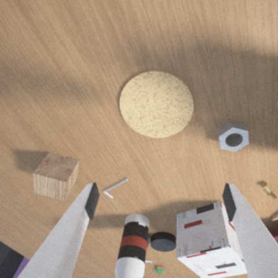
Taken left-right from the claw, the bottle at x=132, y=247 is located 4.3 centimeters to the left.
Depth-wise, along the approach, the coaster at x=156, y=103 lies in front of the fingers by 11.2 centimeters.
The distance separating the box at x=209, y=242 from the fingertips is 19.8 centimeters.
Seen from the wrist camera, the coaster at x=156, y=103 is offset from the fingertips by 0.6 centimeters to the left.
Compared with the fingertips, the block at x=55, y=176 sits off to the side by 13.8 centimeters to the left.
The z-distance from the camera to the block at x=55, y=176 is 27.0 centimeters.
